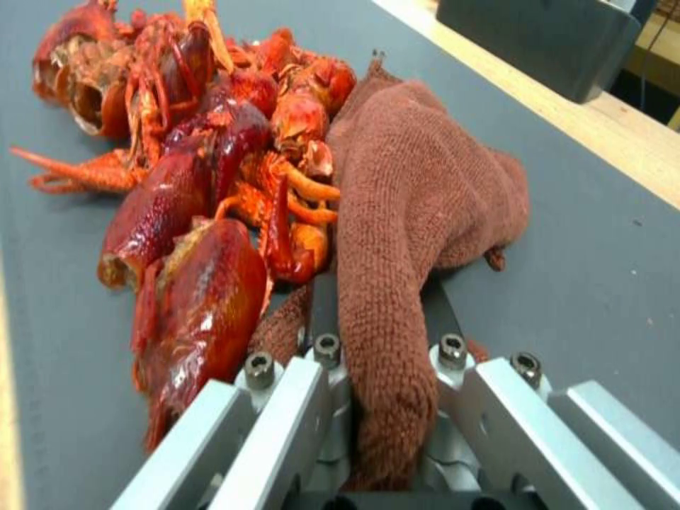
In camera coordinates, the shrimp at (191, 198) has a depth of 13.1 centimeters.
Of the surface at (400, 416) and the towel at (418, 191), the more remote from the camera is the towel at (418, 191).
The depth of the surface at (523, 252) minus the depth of the surface at (210, 205) comes out to 4.9 centimeters.
The difference in camera distance, the surface at (671, 214) minus the surface at (490, 306), is 12.5 centimeters.
Measured in 3D, the distance from the shrimp at (191, 198) to the towel at (418, 191) is 8.5 centimeters.
Between the surface at (588, 297) and the surface at (590, 352), the more distant from the lens is the surface at (588, 297).
The straight-line distance between the surface at (671, 214) and the surface at (210, 205) is 35.2 centimeters.
